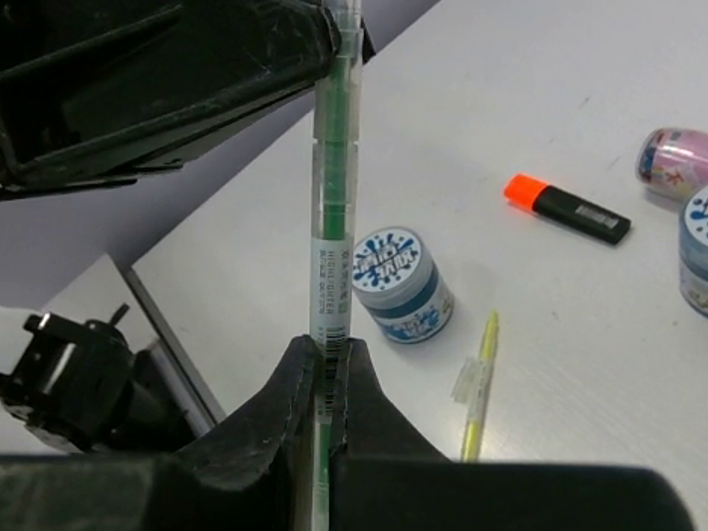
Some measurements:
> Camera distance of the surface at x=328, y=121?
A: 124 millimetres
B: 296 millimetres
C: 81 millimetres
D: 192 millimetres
A: 124 millimetres
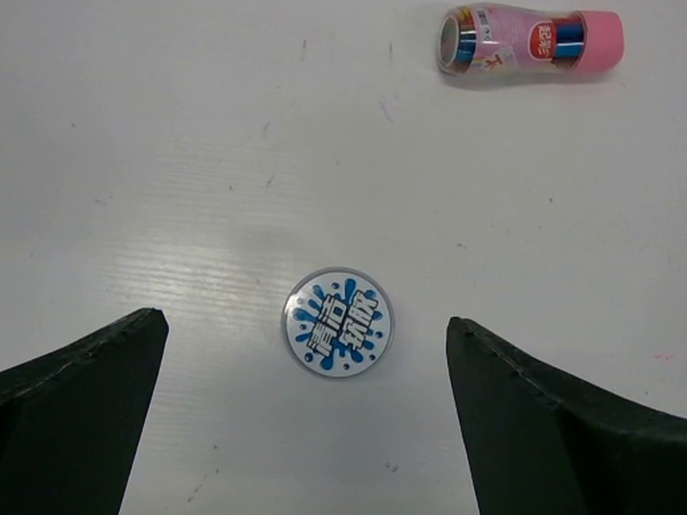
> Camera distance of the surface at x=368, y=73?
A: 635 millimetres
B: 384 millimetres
B: 384 millimetres
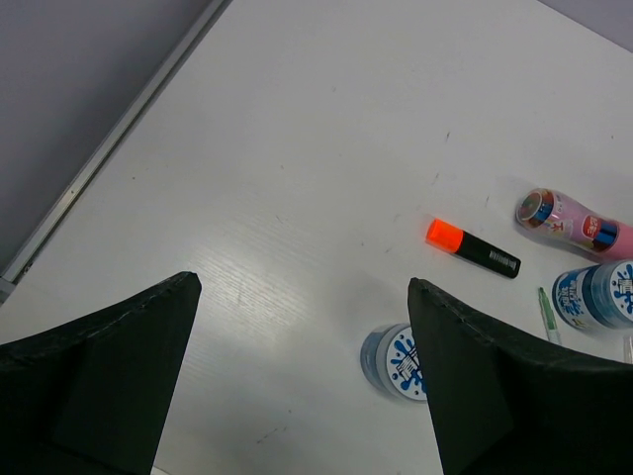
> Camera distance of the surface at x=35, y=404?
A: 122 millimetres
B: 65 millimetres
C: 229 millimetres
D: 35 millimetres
B: 65 millimetres
